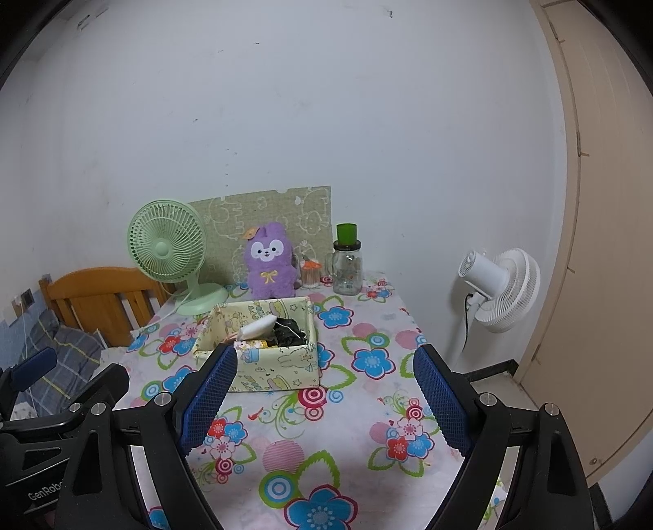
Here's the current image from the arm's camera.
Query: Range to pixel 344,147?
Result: around 65.0 cm
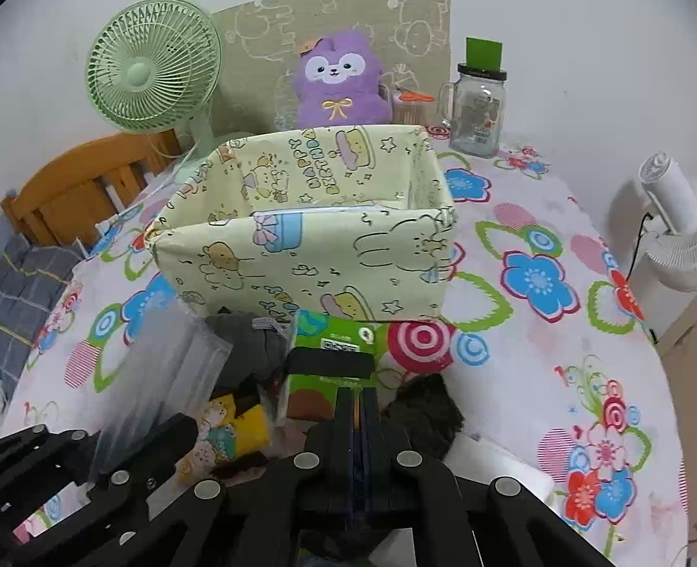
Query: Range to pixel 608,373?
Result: around 17.8 cm
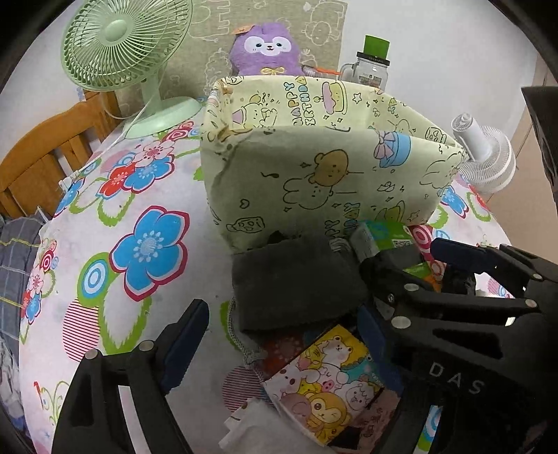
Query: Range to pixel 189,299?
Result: around 14.2 cm
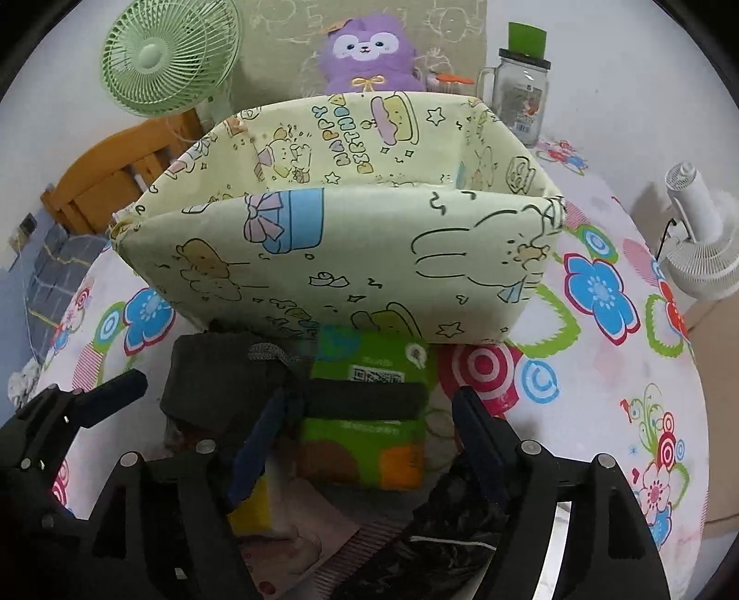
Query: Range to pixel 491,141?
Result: around 12.5 cm
